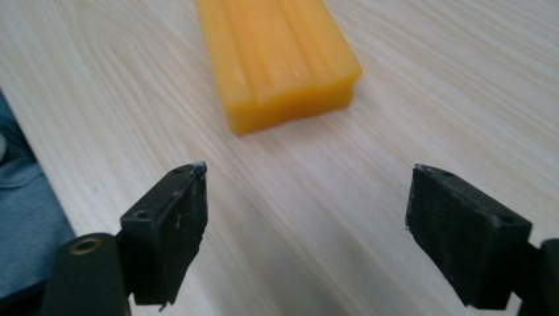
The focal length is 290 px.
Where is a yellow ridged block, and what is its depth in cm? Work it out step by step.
Location: (286, 67)
Edges: (213, 68), (342, 35)
Apparent size = √((342 − 213)² + (68 − 35)²) = 133 px
Physical size ≈ 6.9 cm
Distance from the camera = focal length × physical size ÷ apparent size = 290 × 6.9 ÷ 133 = 15.0 cm
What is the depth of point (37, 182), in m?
0.24
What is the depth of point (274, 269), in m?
0.13
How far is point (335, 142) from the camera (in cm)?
15.5
